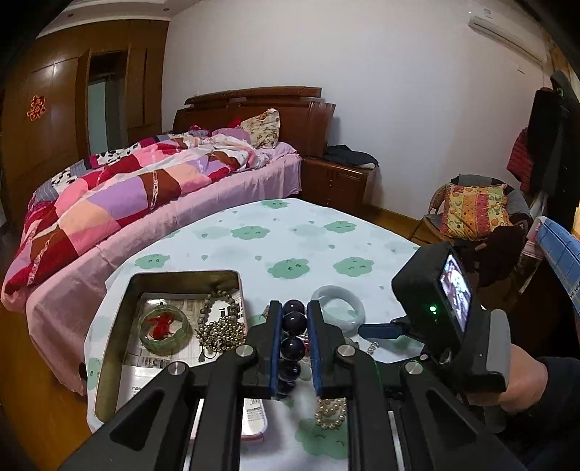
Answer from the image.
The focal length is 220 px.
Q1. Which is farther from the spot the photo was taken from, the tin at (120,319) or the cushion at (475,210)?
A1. the cushion

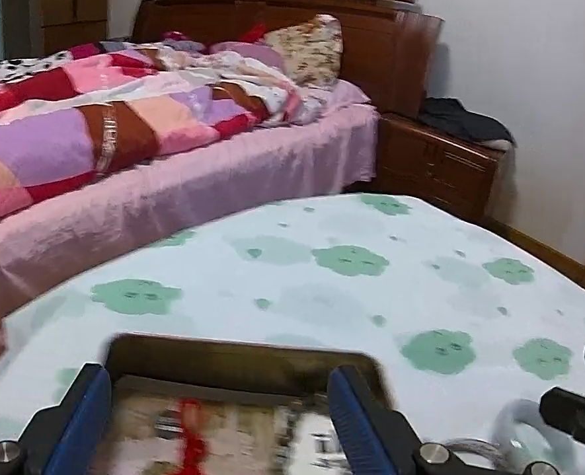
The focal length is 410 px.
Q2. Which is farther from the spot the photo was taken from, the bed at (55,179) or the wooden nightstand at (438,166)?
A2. the wooden nightstand

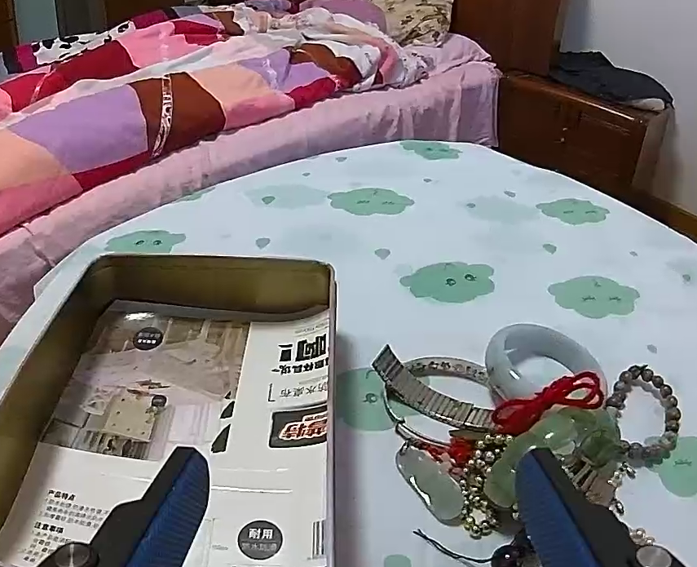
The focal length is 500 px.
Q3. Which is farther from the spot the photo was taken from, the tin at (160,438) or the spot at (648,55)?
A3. the spot at (648,55)

